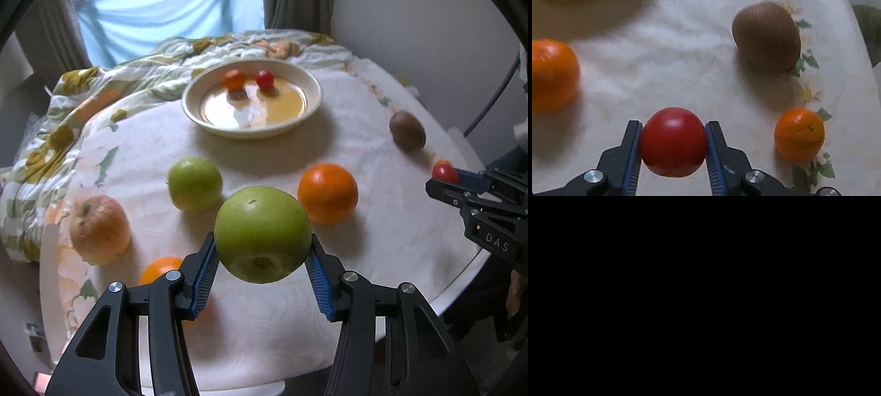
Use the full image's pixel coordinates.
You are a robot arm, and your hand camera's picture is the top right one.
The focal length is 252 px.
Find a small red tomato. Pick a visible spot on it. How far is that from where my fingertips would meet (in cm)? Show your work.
Where the fingertips would meet: pixel (673, 135), depth ≈ 12.9 cm
Small red tomato: pixel (673, 141), depth ≈ 9.6 cm
Ahead = object depth - fingertip depth = 9.6 - 12.9 = -3.3 cm
Right of the fingertips ≈ 0.0 cm
Down from the fingertips ≈ -0.7 cm
Total distance = √(ahead² + right² + down²) = √((-3.3)² + 0.0² + (-0.7)²) = 3.4 cm
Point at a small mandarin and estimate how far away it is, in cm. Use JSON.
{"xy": [799, 134], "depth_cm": 14.3}
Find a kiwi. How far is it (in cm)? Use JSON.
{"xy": [767, 37], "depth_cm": 17.9}
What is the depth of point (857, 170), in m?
0.145
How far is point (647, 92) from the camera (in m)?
0.193
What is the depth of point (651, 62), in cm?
20.7
